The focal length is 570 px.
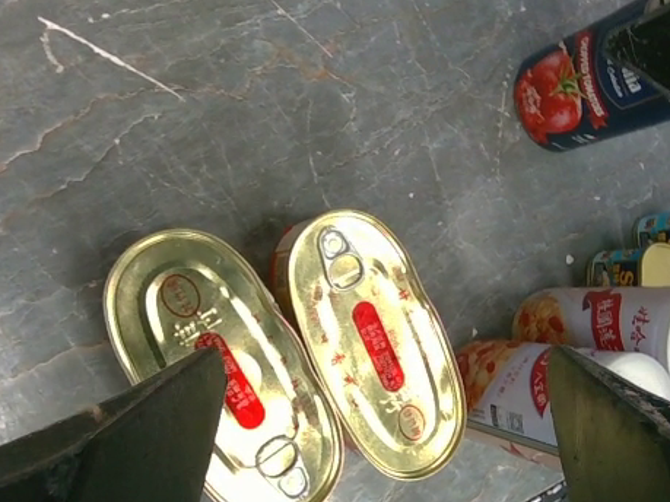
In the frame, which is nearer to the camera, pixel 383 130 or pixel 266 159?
pixel 266 159

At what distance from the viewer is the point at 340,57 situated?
335mm

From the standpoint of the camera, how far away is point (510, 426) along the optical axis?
28.3 centimetres

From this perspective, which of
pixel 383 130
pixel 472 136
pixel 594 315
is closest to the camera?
pixel 594 315

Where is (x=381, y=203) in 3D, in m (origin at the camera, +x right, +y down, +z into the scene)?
(0.028, -0.028, 0.339)

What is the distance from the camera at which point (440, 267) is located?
35.2 centimetres

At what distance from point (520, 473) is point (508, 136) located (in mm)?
228

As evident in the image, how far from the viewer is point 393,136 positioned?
346mm

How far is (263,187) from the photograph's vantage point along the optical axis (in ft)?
1.02

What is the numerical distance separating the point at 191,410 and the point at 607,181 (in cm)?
38.5

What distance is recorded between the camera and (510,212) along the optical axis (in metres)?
0.38

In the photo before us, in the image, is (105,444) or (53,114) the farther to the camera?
(53,114)

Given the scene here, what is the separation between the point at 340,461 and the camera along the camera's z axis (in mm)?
271

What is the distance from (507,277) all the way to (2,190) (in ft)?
0.94

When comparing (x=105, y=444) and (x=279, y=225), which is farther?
(x=279, y=225)

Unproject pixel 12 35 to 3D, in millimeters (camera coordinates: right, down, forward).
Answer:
(-143, -96, 273)

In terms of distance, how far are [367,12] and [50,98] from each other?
0.18 metres

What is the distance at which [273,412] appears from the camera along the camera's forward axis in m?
0.27

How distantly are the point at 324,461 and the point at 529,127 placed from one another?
0.834 feet

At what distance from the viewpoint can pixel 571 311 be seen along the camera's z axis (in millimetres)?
326

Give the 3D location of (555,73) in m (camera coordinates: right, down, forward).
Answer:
(0.138, -0.111, 0.349)

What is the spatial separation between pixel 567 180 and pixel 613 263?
6.8 cm

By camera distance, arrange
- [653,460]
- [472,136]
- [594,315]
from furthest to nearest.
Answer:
[472,136], [594,315], [653,460]
